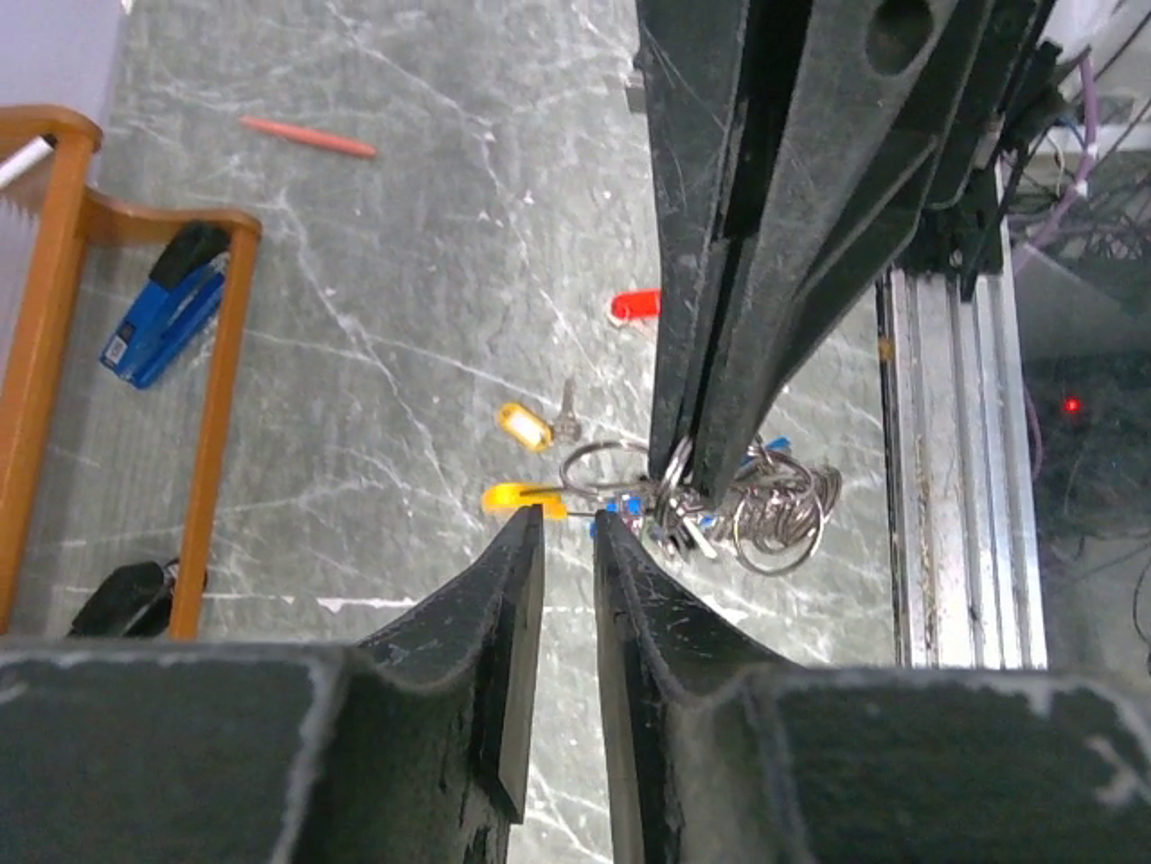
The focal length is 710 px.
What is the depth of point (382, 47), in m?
0.66
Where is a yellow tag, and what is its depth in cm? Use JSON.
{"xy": [517, 422], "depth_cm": 55.7}
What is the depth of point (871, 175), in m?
0.12
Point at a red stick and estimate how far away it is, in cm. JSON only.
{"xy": [306, 135], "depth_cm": 64.2}
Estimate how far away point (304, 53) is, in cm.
66.7
